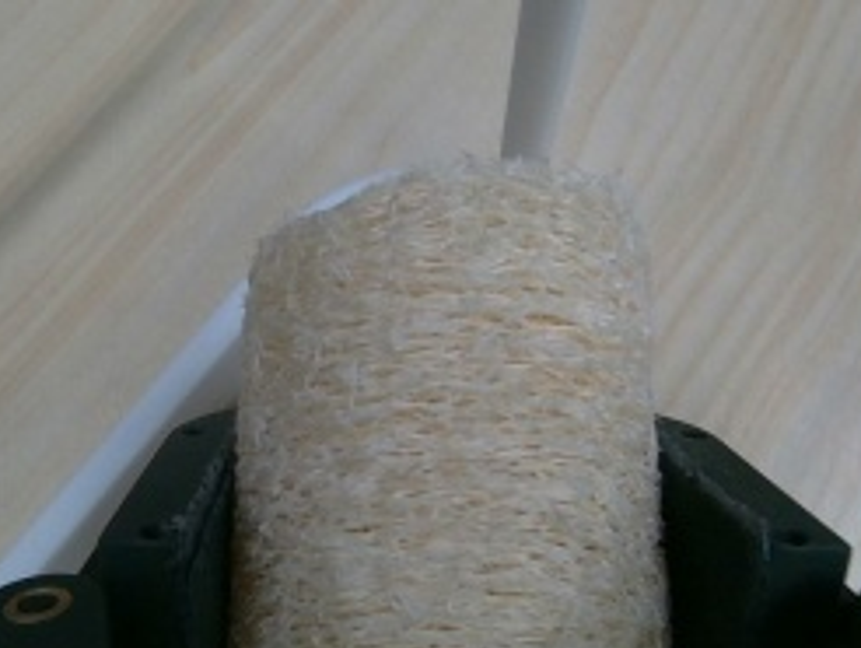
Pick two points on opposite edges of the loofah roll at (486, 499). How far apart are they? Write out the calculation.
Real size ≈ 3.6 cm
Endpoints: (239, 499), (656, 499)
Size in the image = 656 − 239 = 417 px
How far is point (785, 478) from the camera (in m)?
0.13
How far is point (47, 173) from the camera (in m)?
0.16
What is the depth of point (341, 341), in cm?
6.2
